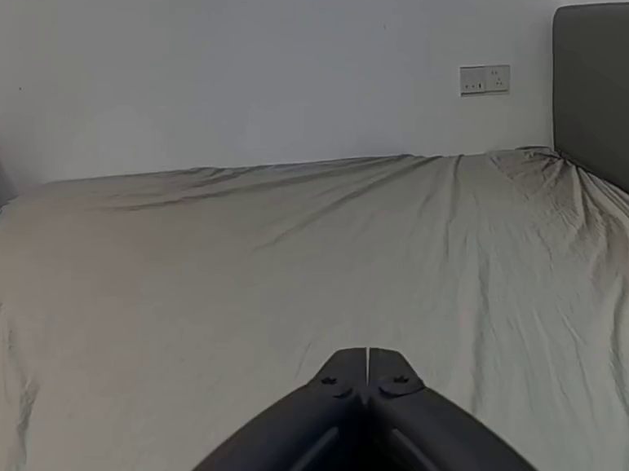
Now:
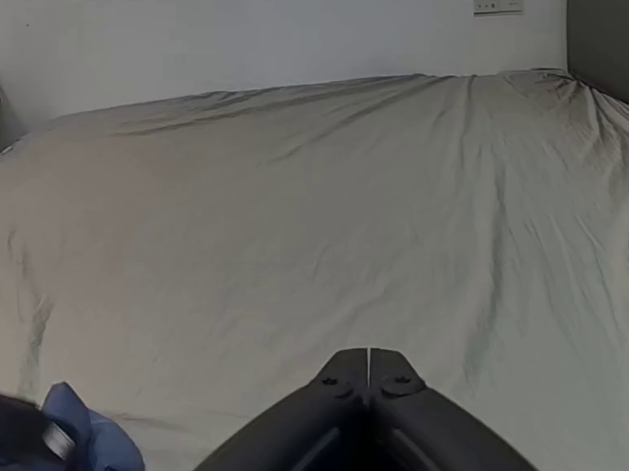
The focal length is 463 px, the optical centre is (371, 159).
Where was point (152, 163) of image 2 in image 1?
[138, 242]
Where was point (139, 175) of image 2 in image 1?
[125, 255]
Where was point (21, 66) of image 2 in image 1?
[12, 128]
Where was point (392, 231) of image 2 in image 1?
[375, 327]
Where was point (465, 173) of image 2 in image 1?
[449, 264]
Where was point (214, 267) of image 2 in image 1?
[198, 360]
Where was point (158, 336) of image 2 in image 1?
[143, 429]
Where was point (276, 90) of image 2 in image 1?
[264, 169]
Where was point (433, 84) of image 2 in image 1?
[420, 165]
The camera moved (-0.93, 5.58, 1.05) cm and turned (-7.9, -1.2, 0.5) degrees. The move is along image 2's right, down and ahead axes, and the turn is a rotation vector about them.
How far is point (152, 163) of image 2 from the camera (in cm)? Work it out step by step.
In image 1: (138, 242)
Lens distortion: too large to triangulate
Estimated depth ≈ 106.1 cm
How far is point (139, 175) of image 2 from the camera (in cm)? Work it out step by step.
In image 1: (125, 255)
Lens distortion: too large to triangulate
Estimated depth ≈ 99.9 cm
